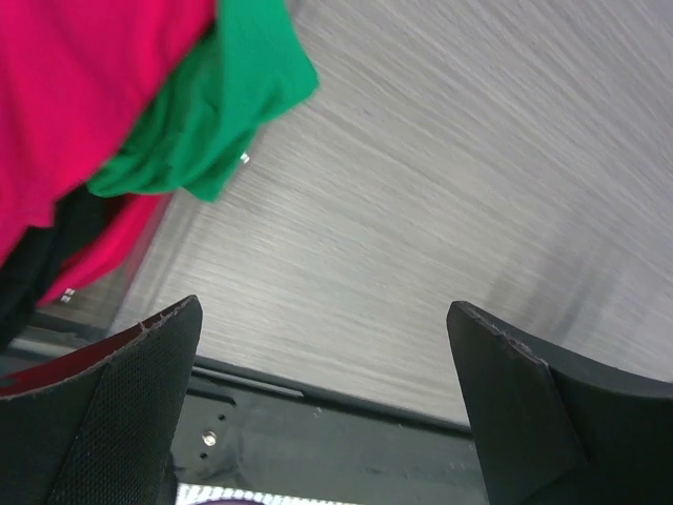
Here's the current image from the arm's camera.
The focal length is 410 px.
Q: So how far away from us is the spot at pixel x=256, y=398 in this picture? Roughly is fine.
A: The spot at pixel x=256, y=398 sits about 38cm away.
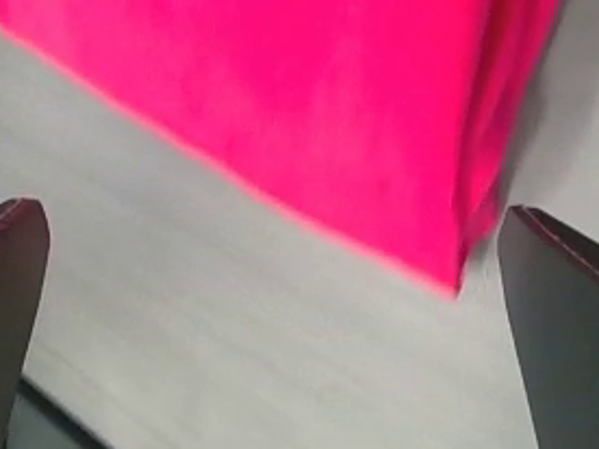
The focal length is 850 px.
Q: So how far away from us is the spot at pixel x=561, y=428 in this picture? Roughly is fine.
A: The spot at pixel x=561, y=428 sits about 12cm away.
